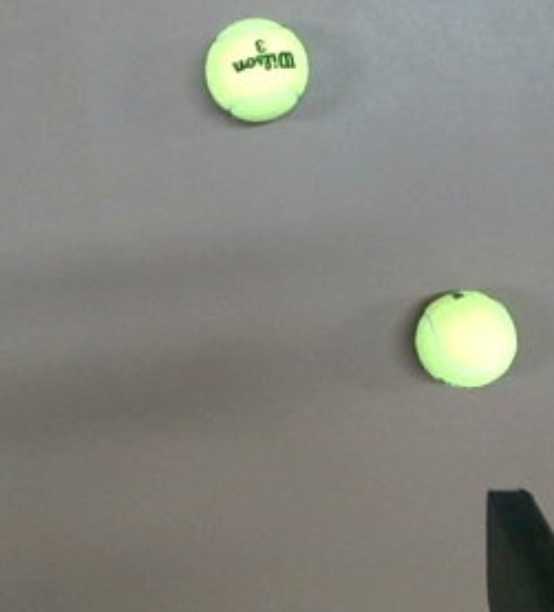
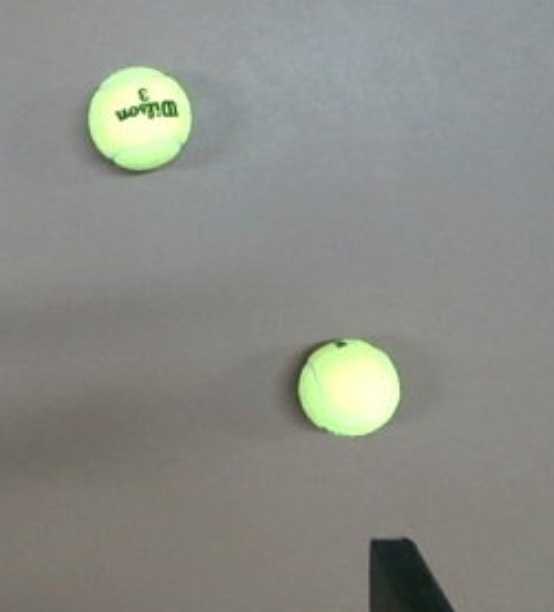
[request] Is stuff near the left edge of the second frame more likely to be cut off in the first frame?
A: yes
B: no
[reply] B
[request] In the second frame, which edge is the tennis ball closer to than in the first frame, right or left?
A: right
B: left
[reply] B
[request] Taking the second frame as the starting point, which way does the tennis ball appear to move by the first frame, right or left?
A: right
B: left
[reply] A
